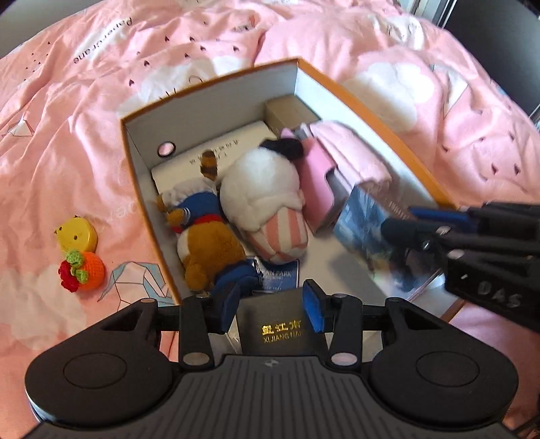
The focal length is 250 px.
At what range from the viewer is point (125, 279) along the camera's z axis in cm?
23.1

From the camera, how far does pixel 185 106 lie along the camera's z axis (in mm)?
226

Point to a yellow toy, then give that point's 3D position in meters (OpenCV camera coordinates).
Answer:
(75, 233), at (-0.223, 0.008, 0.223)

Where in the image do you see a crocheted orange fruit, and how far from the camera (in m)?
(84, 270), 0.191 m

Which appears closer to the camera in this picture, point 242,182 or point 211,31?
point 242,182

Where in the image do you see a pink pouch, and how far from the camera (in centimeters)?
[317,182], 22.7 centimeters

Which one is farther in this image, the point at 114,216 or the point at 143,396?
the point at 114,216

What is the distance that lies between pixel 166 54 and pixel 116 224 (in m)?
0.300

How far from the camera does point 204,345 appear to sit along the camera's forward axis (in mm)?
67

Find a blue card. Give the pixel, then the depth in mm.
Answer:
(280, 274), 220 mm

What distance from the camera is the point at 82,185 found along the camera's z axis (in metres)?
0.254

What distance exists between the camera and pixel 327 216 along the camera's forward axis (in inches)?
9.00

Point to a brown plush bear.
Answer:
(209, 250)

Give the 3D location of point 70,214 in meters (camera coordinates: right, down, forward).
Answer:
(-0.252, -0.015, 0.240)

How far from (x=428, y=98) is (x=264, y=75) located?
0.695ft

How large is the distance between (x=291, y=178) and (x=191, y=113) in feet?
0.423

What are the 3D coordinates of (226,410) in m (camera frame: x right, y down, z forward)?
(-0.010, 0.039, 0.043)

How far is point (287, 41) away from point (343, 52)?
9.7cm

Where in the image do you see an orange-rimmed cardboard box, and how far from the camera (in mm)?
(209, 84), 219 mm

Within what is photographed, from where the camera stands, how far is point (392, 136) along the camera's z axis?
0.200 meters

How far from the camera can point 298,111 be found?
0.273 m

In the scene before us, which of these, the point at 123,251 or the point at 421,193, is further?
the point at 123,251

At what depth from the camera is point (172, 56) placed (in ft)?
1.080
